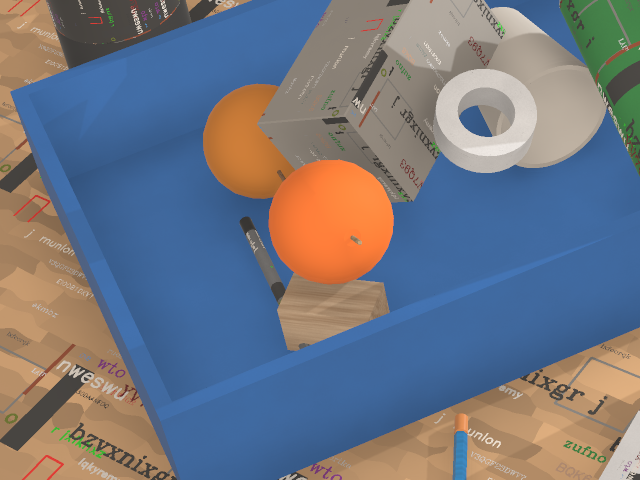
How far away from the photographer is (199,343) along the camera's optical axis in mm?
1104

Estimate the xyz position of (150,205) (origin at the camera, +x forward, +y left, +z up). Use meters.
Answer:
(1.196, 0.103, 0.021)

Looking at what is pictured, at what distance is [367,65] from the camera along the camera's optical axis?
1.074 m

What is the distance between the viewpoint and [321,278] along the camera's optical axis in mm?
1049

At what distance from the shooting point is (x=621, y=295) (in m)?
1.038

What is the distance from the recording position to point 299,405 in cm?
99.8

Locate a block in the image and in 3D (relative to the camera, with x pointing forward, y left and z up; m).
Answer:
[327,308], at (1.061, -0.004, -0.037)

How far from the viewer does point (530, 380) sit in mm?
1046

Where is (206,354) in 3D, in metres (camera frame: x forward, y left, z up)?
(1.097, 0.064, -0.064)

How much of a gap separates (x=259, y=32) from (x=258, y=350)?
0.225m

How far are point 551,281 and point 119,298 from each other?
0.227m

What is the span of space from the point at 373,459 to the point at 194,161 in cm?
27.5

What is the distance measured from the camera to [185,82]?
47.85 inches

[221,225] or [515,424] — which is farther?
[221,225]

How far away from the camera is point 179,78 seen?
1212mm

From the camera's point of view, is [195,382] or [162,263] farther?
[162,263]

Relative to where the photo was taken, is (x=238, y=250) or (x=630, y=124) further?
(x=238, y=250)

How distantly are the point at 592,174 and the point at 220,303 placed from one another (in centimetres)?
23.1
